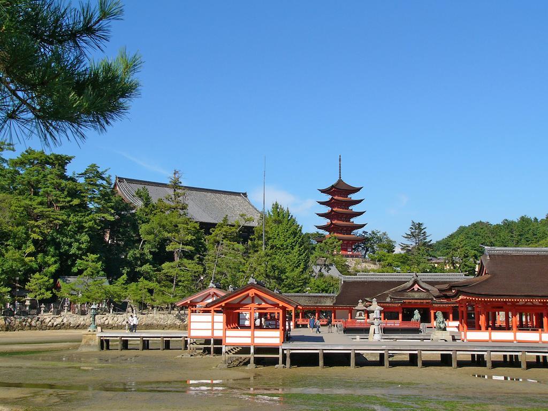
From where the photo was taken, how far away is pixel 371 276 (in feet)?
147

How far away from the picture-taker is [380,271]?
62.8 m

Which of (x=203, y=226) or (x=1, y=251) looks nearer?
(x=1, y=251)

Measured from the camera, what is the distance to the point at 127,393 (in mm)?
17109

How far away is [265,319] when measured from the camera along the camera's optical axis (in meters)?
30.4

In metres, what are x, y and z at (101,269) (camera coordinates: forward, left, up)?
(46.44, 13.91, -5.20)

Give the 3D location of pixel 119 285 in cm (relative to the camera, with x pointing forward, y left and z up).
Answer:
(4500, 1206, -625)

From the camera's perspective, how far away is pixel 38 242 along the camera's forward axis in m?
45.9

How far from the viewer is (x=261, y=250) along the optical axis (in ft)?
169

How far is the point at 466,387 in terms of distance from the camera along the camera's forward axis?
18281mm

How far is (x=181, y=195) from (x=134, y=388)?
38.1 metres

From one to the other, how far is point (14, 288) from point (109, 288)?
7.99m

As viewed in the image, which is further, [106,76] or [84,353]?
[84,353]

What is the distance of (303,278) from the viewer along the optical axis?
1956 inches

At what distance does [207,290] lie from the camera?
2872 centimetres

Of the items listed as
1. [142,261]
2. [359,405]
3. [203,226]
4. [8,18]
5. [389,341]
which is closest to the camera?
[8,18]

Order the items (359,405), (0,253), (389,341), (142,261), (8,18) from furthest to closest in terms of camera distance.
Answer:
(142,261) → (0,253) → (389,341) → (359,405) → (8,18)

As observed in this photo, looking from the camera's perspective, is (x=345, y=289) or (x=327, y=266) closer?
(x=345, y=289)

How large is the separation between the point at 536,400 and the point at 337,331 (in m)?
20.7

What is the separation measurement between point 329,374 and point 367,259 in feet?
181

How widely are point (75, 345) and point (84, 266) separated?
42.6ft

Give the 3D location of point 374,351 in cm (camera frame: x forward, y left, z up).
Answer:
(2212, -387, -560)

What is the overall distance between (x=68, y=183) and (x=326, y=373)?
106 ft
